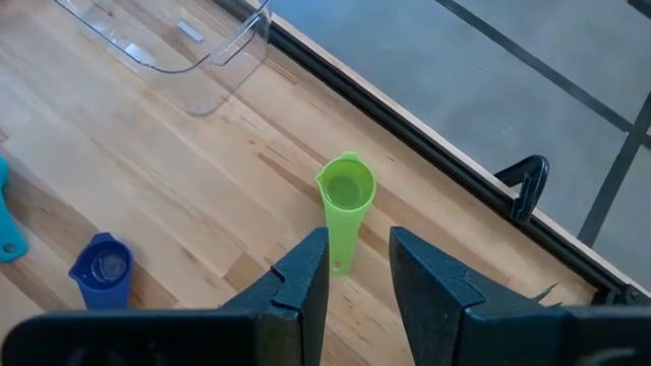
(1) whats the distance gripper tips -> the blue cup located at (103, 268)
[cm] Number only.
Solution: 35.6
